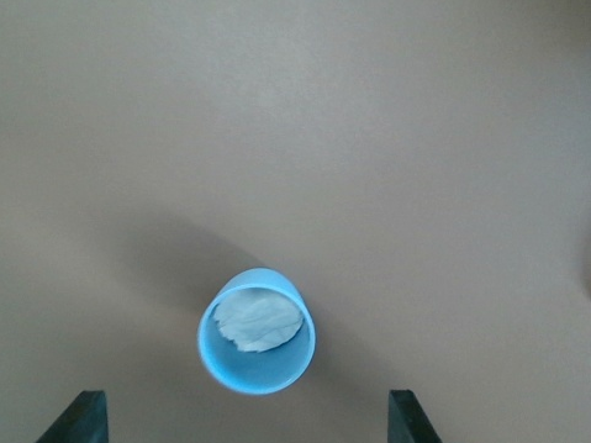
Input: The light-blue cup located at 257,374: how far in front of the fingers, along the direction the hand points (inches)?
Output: 7.1
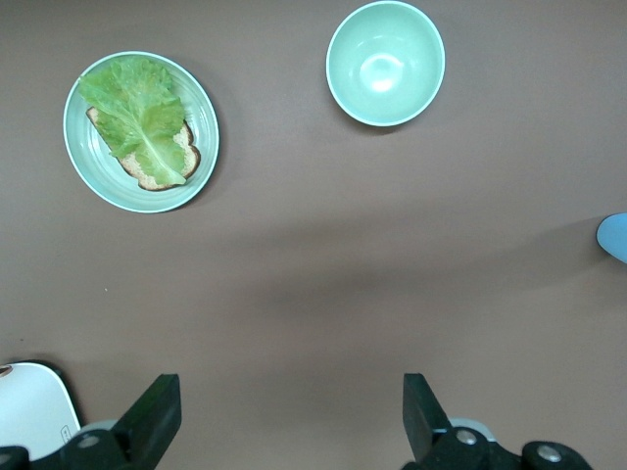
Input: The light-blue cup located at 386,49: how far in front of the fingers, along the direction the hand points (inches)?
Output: 12.7
